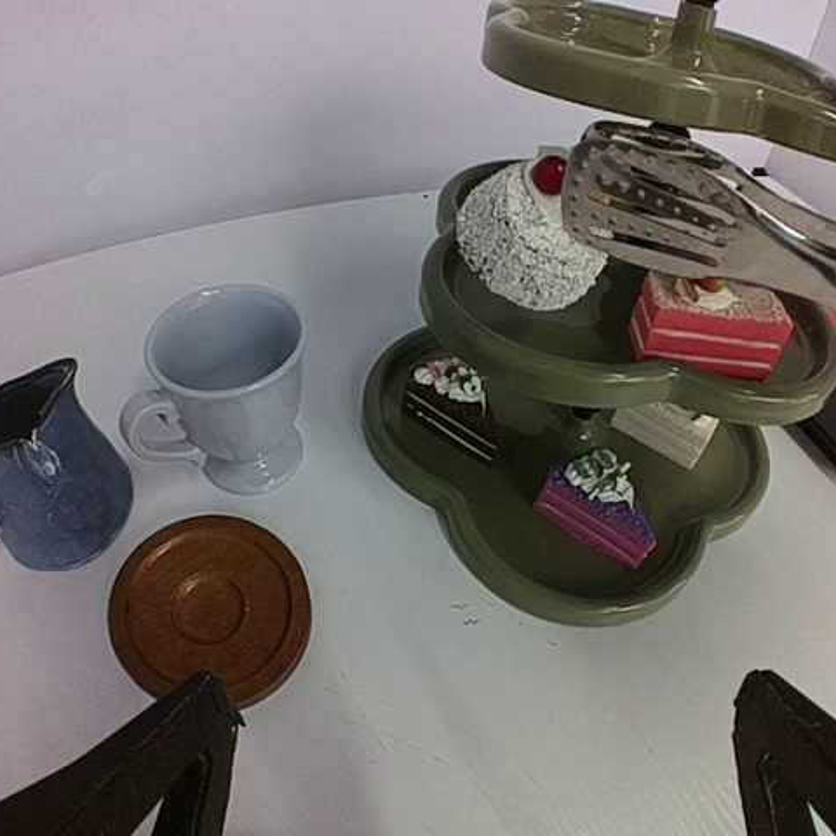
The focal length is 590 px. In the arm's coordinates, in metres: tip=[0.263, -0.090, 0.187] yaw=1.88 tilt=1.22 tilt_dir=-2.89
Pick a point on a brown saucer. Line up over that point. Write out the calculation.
Brown saucer: pixel (209, 596)
Spot straight below the gripper: (422, 810)
Error right in the picture ≈ -0.117 m
Error up in the picture ≈ 0.095 m
Picture right, in the arm's axes = (cos(yaw), sin(yaw)) = (cos(1.88), sin(1.88)) = (-0.304, 0.953)
Picture up, in the arm's axes = (-sin(yaw), cos(yaw)) = (-0.953, -0.304)
Move = error right · picture right + error up · picture up = -0.117 · (-0.304, 0.953) + 0.095 · (-0.953, -0.304) = (-0.055, -0.140) m
Goal = tip + move = (0.263, -0.090) + (-0.055, -0.140) = (0.208, -0.230) m
Length of the move = √((-0.055)² + (-0.140)²) = 0.150 m
Lined up already (within 0.02 m)? 0.150 ≥ 0.02, so no
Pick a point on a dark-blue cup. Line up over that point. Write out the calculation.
Dark-blue cup: pixel (54, 483)
Spot straight below the gripper: (422, 810)
Error right in the picture ≈ -0.204 m
Error up in the picture ≈ 0.118 m
Picture right, in the arm's axes = (cos(yaw), sin(yaw)) = (cos(1.88), sin(1.88)) = (-0.304, 0.953)
Picture up, in the arm's axes = (-sin(yaw), cos(yaw)) = (-0.953, -0.304)
Move = error right · picture right + error up · picture up = -0.204 · (-0.304, 0.953) + 0.118 · (-0.953, -0.304) = (-0.050, -0.230) m
Goal = tip + move = (0.263, -0.090) + (-0.050, -0.230) = (0.213, -0.320) m
Length of the move = √((-0.050)² + (-0.230)²) = 0.235 m
Lined up already (within 0.02 m)? 0.235 ≥ 0.02, so no
